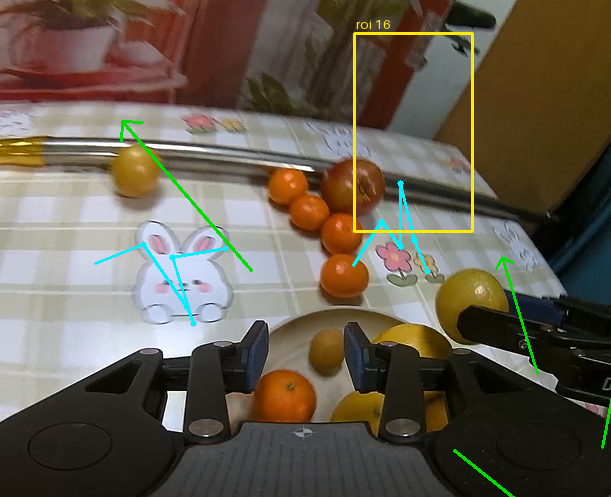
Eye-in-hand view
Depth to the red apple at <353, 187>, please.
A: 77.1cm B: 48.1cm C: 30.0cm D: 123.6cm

C

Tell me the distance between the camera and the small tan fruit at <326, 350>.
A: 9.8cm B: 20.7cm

B

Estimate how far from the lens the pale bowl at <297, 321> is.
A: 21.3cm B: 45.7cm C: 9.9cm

A

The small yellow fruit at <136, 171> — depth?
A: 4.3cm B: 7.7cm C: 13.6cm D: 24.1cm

D

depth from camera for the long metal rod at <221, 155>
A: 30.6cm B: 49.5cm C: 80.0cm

A

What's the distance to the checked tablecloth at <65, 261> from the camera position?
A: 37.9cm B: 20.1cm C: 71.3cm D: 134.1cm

B

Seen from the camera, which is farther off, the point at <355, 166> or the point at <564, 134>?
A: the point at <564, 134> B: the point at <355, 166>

A

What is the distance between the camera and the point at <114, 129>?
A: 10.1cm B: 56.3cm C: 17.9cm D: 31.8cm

D

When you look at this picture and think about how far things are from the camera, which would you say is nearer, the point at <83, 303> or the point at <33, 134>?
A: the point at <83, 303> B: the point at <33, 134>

A

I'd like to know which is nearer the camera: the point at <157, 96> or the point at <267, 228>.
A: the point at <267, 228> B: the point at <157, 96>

A

